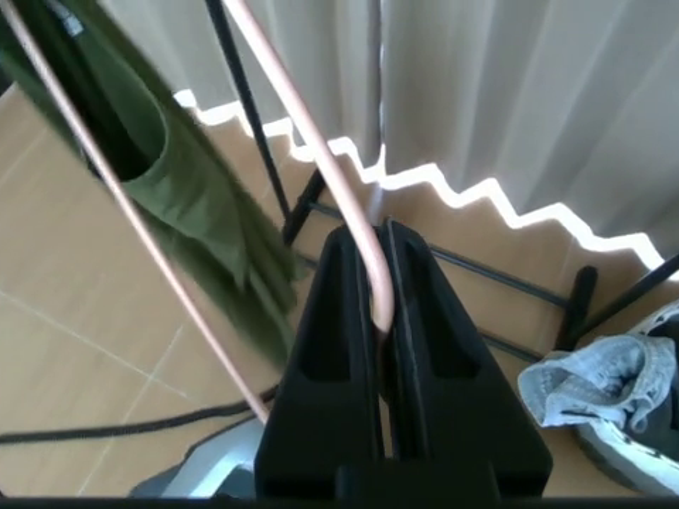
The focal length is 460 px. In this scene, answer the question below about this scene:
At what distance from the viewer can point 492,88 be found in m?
0.86

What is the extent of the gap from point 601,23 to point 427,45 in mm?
280

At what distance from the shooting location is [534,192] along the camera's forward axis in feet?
3.58

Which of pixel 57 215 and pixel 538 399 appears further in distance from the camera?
pixel 57 215

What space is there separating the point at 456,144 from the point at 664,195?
0.43m

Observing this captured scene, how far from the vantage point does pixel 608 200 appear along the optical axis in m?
1.00

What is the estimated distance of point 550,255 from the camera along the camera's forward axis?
1113 millimetres

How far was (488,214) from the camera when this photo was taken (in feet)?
3.84

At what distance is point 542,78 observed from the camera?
2.623 ft

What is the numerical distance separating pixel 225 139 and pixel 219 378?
2.258 feet

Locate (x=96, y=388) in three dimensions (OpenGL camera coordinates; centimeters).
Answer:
(-61.7, -34.1, -117.2)

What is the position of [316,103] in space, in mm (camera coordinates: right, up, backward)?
(-55, 364, -1119)

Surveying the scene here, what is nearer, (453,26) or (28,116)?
(453,26)

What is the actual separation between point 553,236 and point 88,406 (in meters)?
1.23

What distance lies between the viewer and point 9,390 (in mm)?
1194

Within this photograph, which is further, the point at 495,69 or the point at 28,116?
the point at 28,116

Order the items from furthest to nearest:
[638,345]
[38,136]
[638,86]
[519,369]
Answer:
[38,136] > [519,369] > [638,86] > [638,345]

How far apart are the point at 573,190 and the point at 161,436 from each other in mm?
1120

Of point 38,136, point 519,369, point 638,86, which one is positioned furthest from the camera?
point 38,136

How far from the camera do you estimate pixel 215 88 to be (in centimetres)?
120.7

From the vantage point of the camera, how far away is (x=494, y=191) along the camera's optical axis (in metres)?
1.17

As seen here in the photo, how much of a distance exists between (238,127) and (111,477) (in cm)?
98.3

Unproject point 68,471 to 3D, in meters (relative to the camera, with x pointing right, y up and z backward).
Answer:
(-0.655, -0.527, -1.110)
